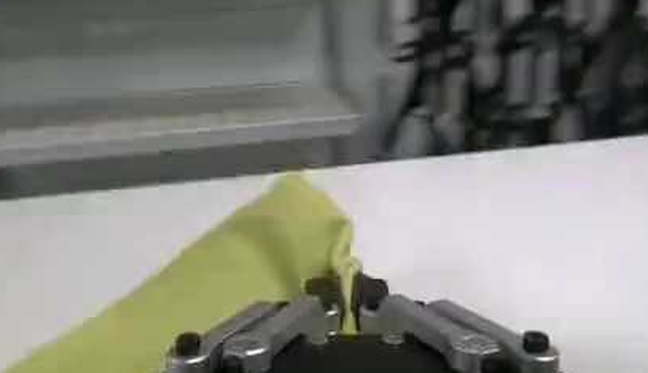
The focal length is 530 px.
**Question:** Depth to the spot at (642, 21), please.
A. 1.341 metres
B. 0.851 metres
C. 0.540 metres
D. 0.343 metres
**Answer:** A. 1.341 metres

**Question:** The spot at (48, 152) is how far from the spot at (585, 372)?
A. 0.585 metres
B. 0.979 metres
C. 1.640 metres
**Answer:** B. 0.979 metres

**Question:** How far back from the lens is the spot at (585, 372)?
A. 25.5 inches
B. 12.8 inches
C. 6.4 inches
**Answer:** B. 12.8 inches

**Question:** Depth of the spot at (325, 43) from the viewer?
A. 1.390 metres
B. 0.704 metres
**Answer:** A. 1.390 metres

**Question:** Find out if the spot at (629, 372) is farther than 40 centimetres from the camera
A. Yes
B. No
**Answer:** B. No

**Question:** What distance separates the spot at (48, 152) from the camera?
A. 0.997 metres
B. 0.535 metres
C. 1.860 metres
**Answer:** A. 0.997 metres

